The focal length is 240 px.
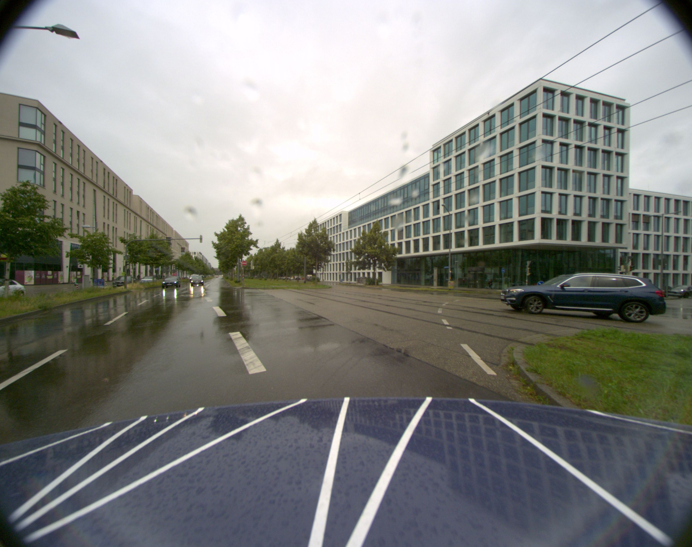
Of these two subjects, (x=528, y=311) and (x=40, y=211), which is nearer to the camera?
(x=528, y=311)

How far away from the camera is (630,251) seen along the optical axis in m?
42.1

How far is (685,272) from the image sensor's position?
4560 centimetres

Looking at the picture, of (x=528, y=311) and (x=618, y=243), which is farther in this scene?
(x=618, y=243)

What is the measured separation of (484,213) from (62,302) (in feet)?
153

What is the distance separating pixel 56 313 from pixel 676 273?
82273 mm

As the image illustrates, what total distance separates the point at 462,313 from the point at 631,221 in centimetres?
5532

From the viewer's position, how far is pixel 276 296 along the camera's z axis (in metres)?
17.8

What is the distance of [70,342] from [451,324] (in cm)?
1032

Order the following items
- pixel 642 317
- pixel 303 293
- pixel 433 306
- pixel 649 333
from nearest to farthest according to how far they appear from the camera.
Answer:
pixel 649 333
pixel 642 317
pixel 433 306
pixel 303 293

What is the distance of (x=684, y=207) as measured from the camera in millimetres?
46496

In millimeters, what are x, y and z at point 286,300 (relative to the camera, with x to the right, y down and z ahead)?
(-3638, 1473, 14501)

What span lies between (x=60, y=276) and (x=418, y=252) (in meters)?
61.6

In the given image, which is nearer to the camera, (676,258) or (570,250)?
(570,250)

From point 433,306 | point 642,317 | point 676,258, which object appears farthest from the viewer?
point 676,258

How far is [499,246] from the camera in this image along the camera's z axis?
3625cm

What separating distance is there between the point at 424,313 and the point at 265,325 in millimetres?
6343

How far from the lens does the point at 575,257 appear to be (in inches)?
1558

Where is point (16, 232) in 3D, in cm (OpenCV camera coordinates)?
(-1588, -208, 1165)

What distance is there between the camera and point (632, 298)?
8.34 metres

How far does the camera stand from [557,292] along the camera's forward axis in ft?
30.1

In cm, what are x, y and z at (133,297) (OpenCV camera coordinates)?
(-2544, 259, 2891)

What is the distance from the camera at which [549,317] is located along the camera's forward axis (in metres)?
9.32
